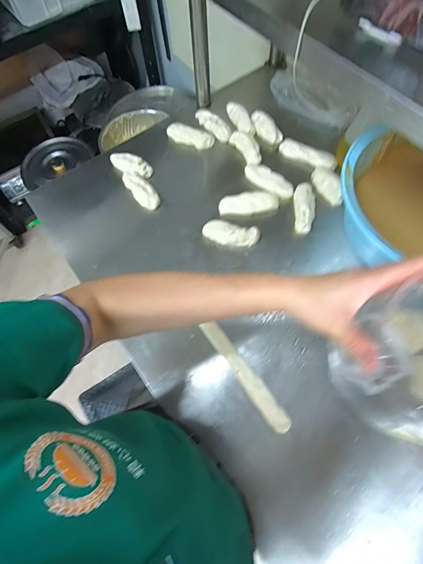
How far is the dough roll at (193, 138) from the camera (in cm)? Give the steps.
Edge pixels: (166, 129), (213, 144)
Actual size ≈ 12.2 cm
Size in pixels = √((213 - 166)² + (144 - 129)²) = 49 px
Focal length ≈ 320 px
Depth = focal length × actual size / size in pixels = 320 × 12.2 / 49 = 79.7 cm
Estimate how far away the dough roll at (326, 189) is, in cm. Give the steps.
Edge pixels: (312, 172), (342, 201)
Actual size ≈ 9.3 cm
Size in pixels = √((342 - 312)² + (201 - 172)²) = 42 px
Depth = focal length × actual size / size in pixels = 320 × 9.3 / 42 = 70.9 cm
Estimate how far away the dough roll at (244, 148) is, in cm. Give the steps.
Edge pixels: (233, 132), (260, 162)
Actual size ≈ 9.8 cm
Size in pixels = √((260 - 233)² + (162 - 132)²) = 40 px
Depth = focal length × actual size / size in pixels = 320 × 9.8 / 40 = 78.4 cm
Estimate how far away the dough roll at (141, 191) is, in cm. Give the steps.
Edge pixels: (126, 172), (156, 210)
Actual size ≈ 10.9 cm
Size in pixels = √((156 - 126)² + (210 - 172)²) = 48 px
Depth = focal length × actual size / size in pixels = 320 × 10.9 / 48 = 72.7 cm
